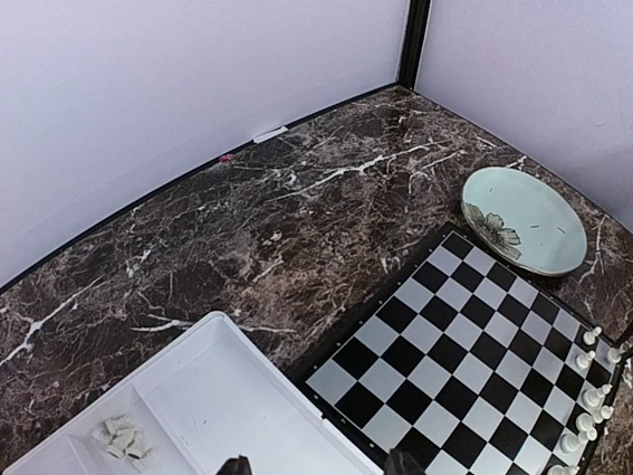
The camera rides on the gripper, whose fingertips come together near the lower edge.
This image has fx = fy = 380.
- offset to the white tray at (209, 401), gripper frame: 0.094 m left, then 0.153 m down, then 0.185 m forward
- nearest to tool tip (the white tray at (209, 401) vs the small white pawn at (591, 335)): The white tray
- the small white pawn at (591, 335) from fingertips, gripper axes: 0.308 m right, then 0.118 m down, then 0.222 m forward
